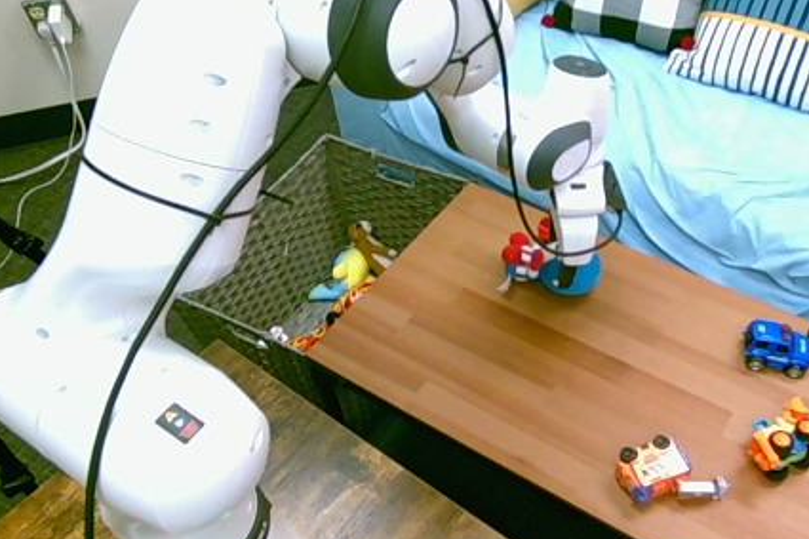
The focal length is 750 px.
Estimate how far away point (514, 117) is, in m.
0.886
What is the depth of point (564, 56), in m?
0.915
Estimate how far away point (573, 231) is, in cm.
98.4
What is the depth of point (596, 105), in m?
0.910
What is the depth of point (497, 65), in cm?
66.9
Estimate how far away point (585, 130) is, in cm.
89.2
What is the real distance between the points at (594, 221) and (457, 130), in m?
0.216
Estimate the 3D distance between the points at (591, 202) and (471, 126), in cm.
18.4
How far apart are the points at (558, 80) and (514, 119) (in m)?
0.069
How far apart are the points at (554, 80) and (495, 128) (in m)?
0.090
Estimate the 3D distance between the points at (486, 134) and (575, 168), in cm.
11.5
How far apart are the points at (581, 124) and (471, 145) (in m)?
0.135
